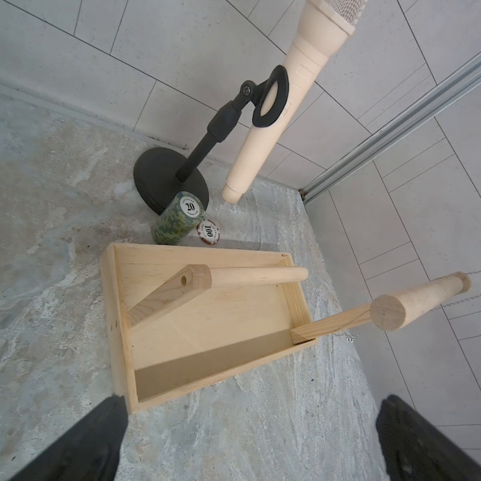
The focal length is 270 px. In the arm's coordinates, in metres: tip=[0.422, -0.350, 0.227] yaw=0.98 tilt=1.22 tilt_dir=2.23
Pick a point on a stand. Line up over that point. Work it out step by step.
Stand: pixel (121, 333)
Where the gripper would land: (83, 437)
Offset right in the image ≈ -0.004 m
Offset up in the image ≈ 0.069 m
Image right, in the arm's axes = (cos(yaw), sin(yaw)) = (cos(0.98), sin(0.98)) = (0.557, 0.830)
Image up, in the arm's axes = (-sin(yaw), cos(yaw)) = (-0.830, 0.557)
Move = offset right * image right + offset up * image up = -0.004 * (0.557, 0.830) + 0.069 * (-0.830, 0.557) = (-0.059, 0.035) m
Goal = tip + move = (0.422, -0.350) + (-0.059, 0.035) = (0.363, -0.315) m
Distance to move = sqrt((-0.059)^2 + 0.035^2) = 0.069 m
Lined up before the move (within 0.02 m)? 0.069 >= 0.02, so no
